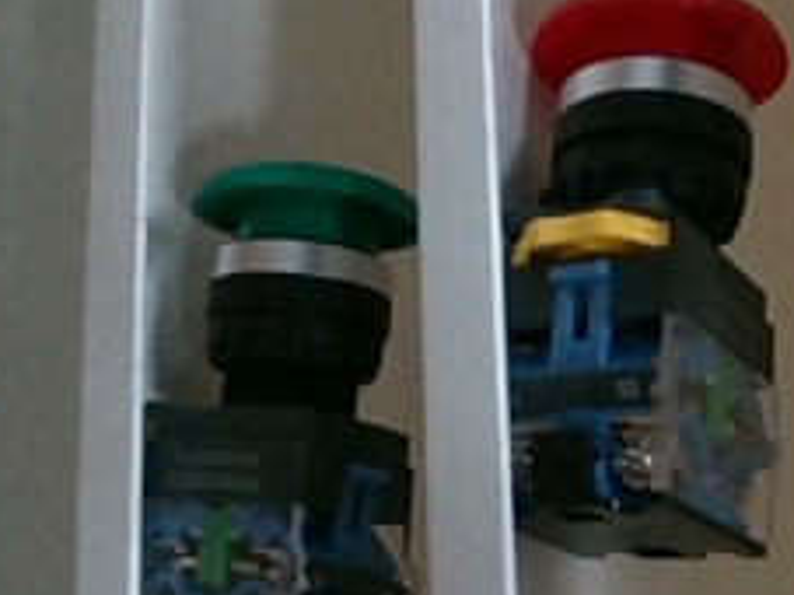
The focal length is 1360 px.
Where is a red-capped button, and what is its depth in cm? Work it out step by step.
Pixel: (645, 12)
Edges: (541, 26), (785, 47)
Size in the image = √((785 − 541)² + (47 − 26)²) = 245 px
Real size ≈ 3.6 cm
Distance from the camera = focal length × real size ÷ size in the image = 1360 × 3.6 ÷ 245 = 20.0 cm
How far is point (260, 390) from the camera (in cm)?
20.9
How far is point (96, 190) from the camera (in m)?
0.22
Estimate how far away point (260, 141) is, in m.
0.24
